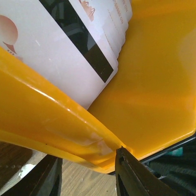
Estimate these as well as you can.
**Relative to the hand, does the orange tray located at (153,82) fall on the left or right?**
Right

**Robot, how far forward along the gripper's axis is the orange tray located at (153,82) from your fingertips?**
3.9 centimeters

